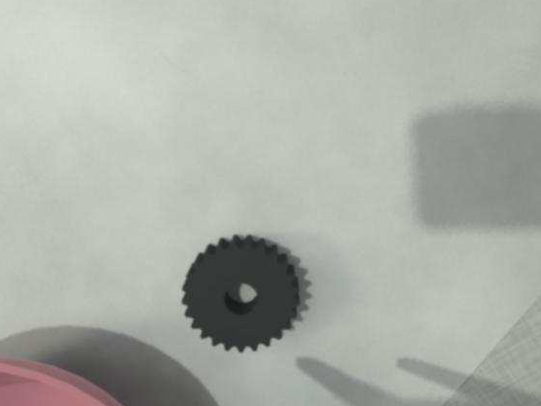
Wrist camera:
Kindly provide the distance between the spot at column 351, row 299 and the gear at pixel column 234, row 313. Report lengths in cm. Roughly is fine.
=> 5
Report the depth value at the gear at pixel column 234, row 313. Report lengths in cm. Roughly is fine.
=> 16
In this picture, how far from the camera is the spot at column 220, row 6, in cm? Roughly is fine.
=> 14
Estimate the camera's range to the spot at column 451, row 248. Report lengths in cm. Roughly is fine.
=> 16
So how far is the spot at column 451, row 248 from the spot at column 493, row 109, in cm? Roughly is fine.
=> 5
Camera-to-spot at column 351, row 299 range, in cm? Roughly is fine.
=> 17
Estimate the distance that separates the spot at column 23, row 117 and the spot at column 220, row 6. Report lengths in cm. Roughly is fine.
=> 8
